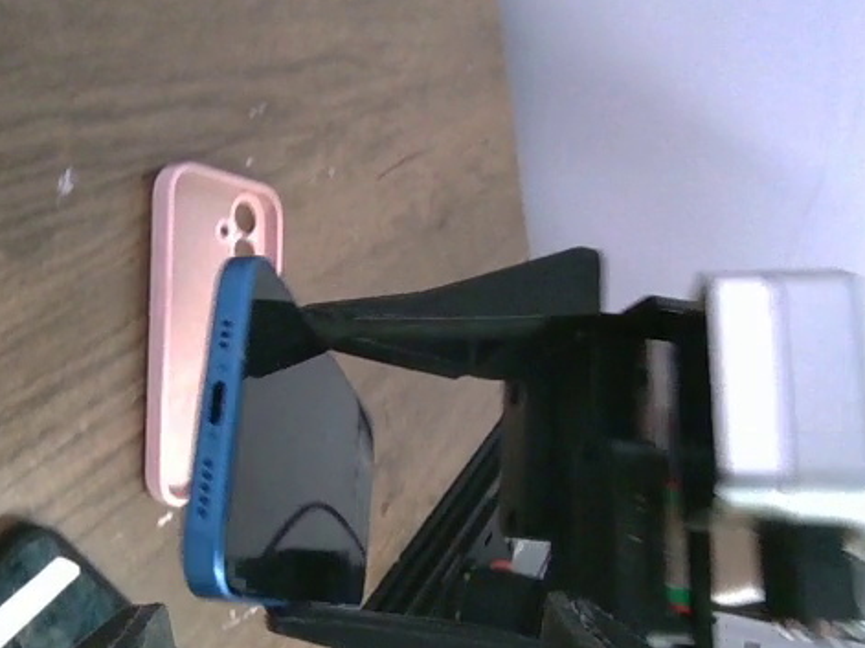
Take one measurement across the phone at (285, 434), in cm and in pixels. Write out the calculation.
True size ≈ 7.0 cm
Opposite edges: (269, 605), (297, 309)
Size in the image = sqrt((297 - 269)^2 + (605 - 309)^2) = 297 px
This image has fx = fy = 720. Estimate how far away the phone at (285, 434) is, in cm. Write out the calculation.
Depth = focal length * true size / size in the image = 720 * 7.0 / 297 = 17.0 cm
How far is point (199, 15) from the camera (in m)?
0.33
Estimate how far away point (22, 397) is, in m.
0.27
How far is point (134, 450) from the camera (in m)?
0.31
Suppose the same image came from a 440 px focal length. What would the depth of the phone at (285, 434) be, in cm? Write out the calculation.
Depth = focal length * true size / size in the image = 440 * 7.0 / 297 = 10.4 cm
